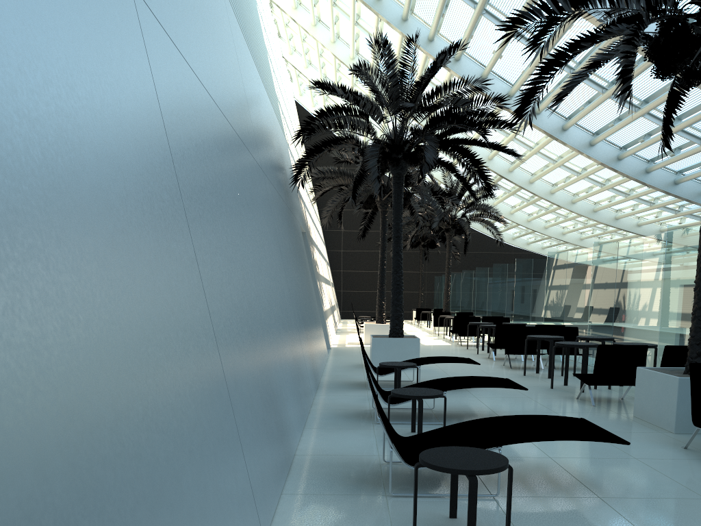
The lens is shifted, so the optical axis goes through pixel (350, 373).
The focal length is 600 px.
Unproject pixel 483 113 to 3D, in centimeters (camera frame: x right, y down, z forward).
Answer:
(284, -556, 1272)

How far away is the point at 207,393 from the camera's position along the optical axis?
3089 millimetres

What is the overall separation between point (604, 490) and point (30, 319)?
4.42 metres

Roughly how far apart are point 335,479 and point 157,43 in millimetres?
3335

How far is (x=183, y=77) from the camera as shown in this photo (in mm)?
4146

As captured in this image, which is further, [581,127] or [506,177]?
[506,177]

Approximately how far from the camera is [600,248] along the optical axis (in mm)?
12083

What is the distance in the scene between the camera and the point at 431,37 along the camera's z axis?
17381mm

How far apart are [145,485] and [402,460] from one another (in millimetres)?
2697

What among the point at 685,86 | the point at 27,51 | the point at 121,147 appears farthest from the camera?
the point at 685,86

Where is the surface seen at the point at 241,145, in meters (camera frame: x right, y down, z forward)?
(-1.20, -2.52, 6.57)

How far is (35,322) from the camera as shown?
1567 mm

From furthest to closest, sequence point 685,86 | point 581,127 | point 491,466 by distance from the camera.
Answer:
point 581,127
point 685,86
point 491,466

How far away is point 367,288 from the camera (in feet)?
122

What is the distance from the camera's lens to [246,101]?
7960 mm

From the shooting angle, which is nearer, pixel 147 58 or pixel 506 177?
pixel 147 58

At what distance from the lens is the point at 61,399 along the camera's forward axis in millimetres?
1617

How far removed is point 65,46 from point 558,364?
42.2 feet

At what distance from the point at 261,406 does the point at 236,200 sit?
6.72 feet

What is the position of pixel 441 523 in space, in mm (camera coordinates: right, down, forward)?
(611, 1007, 4022)

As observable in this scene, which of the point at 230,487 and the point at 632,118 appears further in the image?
the point at 632,118

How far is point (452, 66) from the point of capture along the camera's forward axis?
1774 cm

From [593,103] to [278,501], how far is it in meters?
15.5
